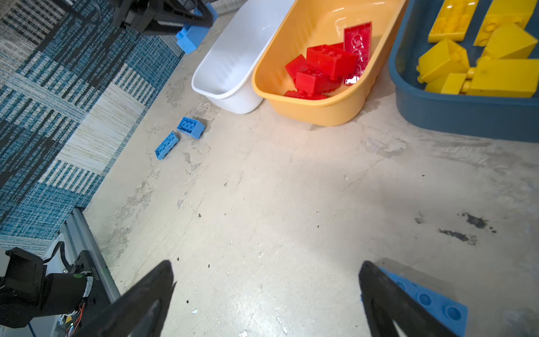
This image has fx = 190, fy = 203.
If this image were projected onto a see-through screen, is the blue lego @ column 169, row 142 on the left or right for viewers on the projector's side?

Left.

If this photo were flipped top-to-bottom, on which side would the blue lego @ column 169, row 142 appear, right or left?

Left.

